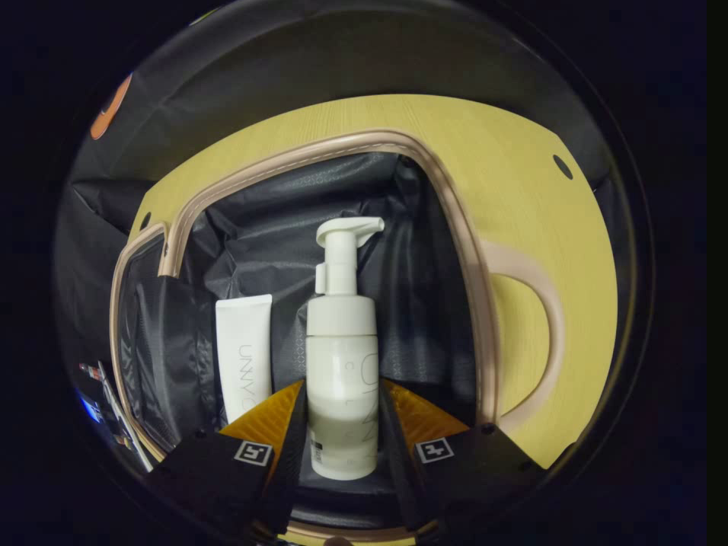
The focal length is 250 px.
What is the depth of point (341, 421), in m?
0.111
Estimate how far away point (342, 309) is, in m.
0.127
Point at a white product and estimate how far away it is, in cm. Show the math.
Location: (343, 341)
Endpoints: (306, 347), (377, 348)
Apparent span = √((377 - 306)² + (348 - 347)²) = 71 px
Real span ≈ 3.7 cm
Depth = focal length × real span / apparent span = 250 × 3.7 / 71 = 13.0 cm
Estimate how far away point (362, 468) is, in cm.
11.3
